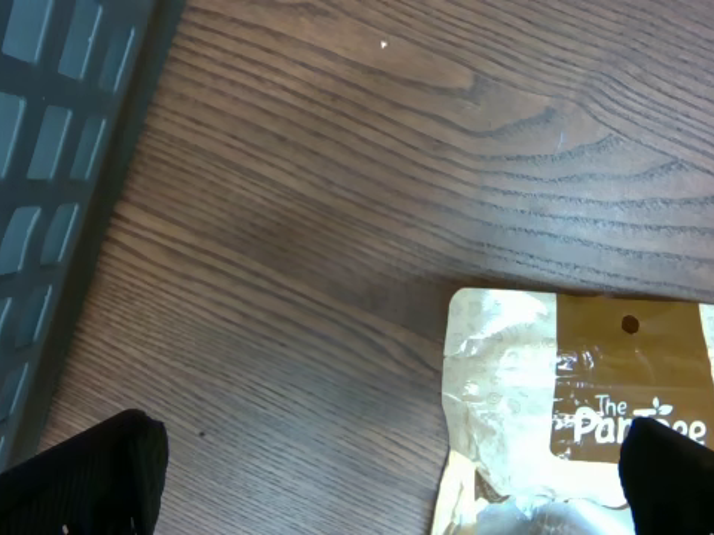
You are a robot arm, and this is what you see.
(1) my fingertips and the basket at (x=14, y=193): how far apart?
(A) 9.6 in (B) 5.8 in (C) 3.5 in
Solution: B
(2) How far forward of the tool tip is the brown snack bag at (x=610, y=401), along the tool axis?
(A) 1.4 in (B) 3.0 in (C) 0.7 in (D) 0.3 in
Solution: B
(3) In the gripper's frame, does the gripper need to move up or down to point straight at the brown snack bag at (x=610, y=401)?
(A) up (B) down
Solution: B
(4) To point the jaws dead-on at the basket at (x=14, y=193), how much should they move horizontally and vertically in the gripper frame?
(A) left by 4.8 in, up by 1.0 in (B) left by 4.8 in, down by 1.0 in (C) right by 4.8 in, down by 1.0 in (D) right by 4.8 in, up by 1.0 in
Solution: A
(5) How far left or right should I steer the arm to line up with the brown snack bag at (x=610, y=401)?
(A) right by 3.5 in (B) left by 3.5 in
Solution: A
